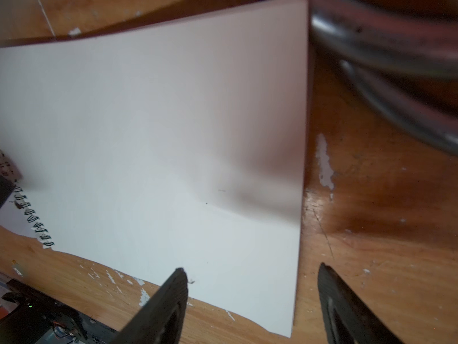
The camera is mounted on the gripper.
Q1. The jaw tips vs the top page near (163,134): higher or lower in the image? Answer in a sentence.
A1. In the image, the jaw tips appear lower than the top page near (163,134).

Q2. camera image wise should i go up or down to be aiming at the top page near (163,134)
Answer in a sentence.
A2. In this camera frame, the fingers aim at the top page near (163,134) once they move up.

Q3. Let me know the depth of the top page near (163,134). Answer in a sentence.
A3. Looking through the camera, the top page near (163,134) is about 4.5 inches away.

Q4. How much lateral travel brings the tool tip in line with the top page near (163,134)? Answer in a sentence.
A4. The off-center distance of the top page near (163,134) from the gripper centerline is 2.2 inches to the left.

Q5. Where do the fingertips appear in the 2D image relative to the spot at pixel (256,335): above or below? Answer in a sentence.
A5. The fingertips appear above the spot at pixel (256,335) in the 2D image.

